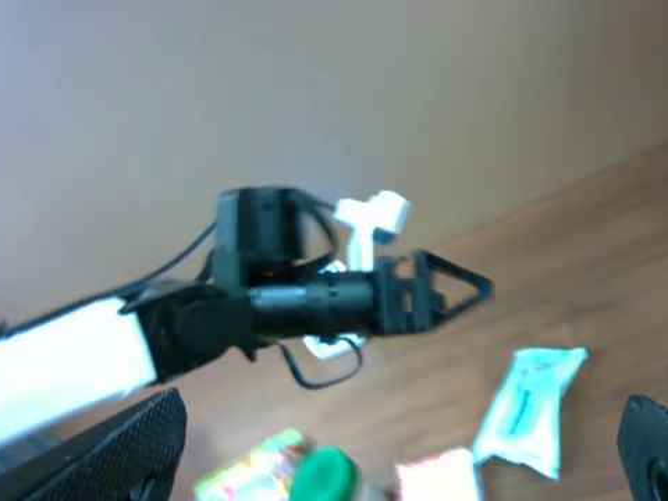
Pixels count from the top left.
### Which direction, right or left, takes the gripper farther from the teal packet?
left

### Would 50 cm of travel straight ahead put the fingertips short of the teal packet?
no

